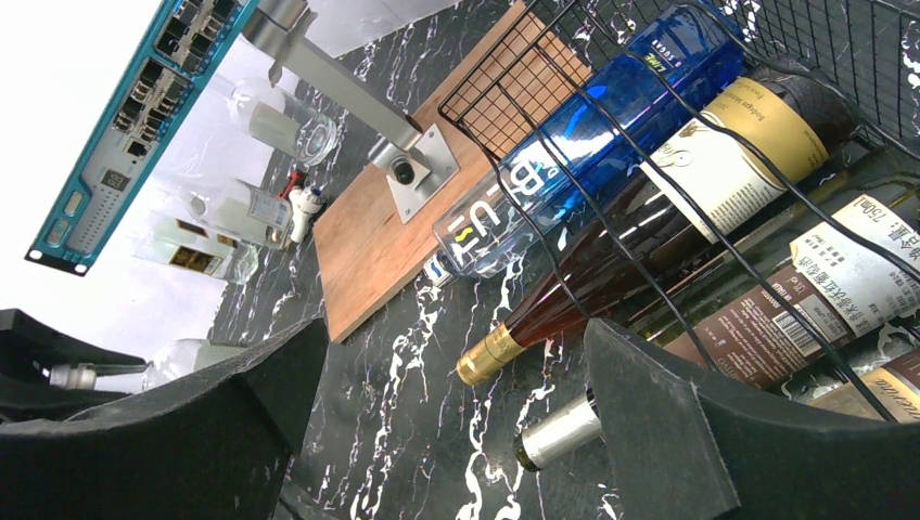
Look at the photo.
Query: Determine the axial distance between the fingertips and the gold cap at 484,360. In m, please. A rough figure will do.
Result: about 0.11 meters
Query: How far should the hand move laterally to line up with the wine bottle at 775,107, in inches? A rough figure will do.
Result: 7 inches right
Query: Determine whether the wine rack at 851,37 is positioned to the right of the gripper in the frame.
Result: yes
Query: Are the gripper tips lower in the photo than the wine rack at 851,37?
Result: yes
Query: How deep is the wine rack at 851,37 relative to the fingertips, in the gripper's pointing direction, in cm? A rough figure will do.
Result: about 24 centimeters
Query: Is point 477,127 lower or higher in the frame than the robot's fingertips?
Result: higher
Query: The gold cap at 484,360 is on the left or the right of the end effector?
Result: right
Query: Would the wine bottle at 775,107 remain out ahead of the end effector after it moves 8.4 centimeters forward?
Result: yes
